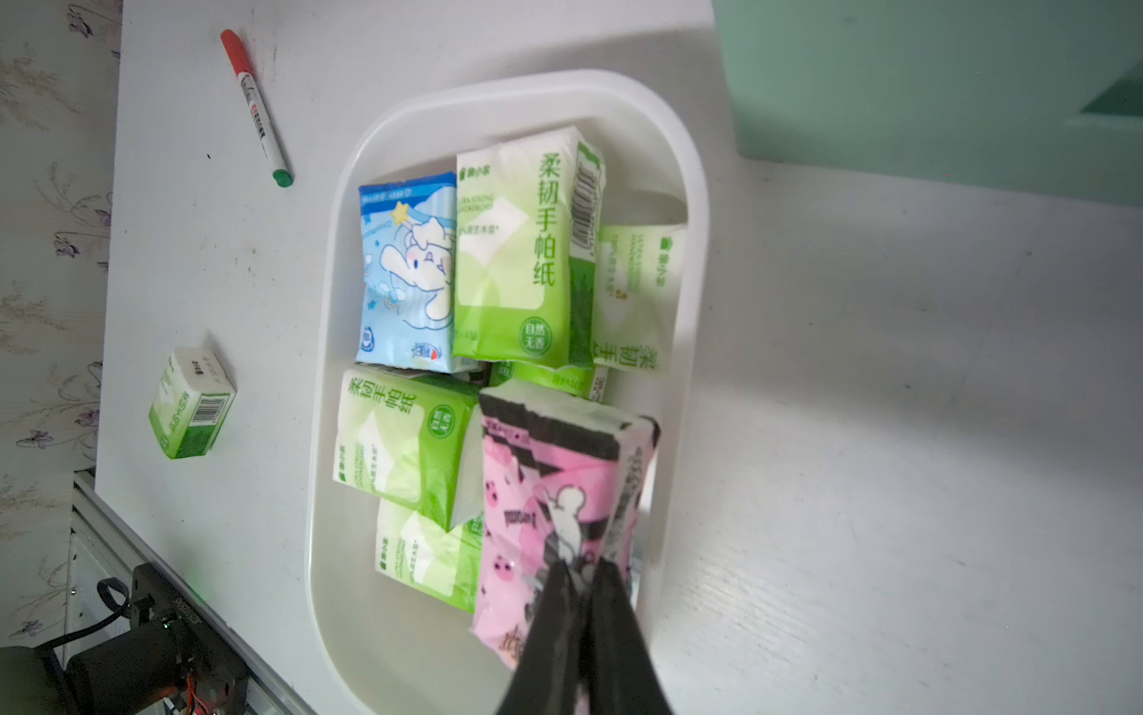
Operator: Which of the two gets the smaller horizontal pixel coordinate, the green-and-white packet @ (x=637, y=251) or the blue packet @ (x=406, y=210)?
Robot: the blue packet
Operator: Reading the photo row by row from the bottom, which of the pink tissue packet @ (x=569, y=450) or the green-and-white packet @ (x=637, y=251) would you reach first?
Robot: the pink tissue packet
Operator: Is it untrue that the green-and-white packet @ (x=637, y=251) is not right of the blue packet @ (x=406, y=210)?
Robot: yes
